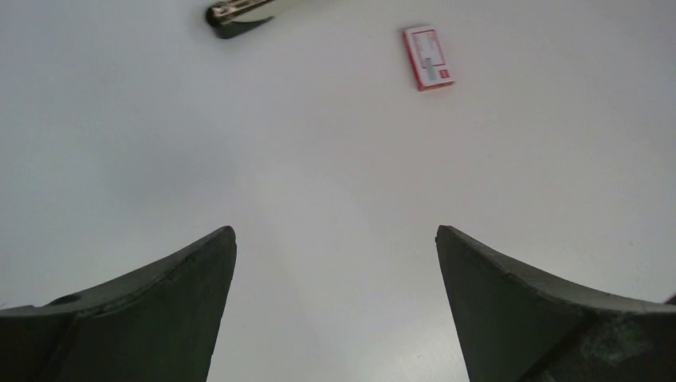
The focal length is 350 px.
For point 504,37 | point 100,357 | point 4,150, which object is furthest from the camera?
point 504,37

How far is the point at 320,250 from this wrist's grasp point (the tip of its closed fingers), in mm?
194

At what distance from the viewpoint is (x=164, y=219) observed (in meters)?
0.327

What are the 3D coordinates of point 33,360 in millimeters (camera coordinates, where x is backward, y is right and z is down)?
(-55, -49, 27)

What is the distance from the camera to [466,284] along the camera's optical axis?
116 mm

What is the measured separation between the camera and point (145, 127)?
1.113ft

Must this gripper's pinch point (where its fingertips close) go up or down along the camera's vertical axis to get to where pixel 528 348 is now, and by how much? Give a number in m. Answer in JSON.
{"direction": "down", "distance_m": 0.018}

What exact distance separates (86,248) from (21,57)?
203mm

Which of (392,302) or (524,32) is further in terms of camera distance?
(524,32)

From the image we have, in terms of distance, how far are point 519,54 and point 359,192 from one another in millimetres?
254

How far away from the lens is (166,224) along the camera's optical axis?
1.071 ft

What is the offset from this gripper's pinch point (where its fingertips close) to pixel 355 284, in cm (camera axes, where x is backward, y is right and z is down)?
(-18.7, 1.6, 7.1)

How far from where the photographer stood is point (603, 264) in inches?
14.48

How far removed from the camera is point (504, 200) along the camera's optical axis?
14.46 inches

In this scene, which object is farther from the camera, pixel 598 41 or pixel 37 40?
pixel 598 41

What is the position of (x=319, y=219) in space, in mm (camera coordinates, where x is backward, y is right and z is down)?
(-343, -22, 25)

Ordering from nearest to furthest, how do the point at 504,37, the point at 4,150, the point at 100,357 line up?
the point at 100,357
the point at 4,150
the point at 504,37

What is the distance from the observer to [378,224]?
13.73 inches

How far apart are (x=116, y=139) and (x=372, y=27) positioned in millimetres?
293

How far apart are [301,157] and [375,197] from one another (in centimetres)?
8.5

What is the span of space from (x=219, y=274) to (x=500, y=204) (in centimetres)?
32.2

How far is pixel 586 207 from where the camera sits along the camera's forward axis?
376 millimetres

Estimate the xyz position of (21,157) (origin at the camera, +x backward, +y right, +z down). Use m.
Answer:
(-0.322, -0.302, -0.035)

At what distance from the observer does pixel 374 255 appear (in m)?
0.343

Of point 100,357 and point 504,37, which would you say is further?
point 504,37

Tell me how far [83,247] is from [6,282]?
2.65 inches

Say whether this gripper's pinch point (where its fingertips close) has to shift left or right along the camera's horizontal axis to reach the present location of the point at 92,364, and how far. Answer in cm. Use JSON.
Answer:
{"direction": "left", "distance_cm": 4.4}
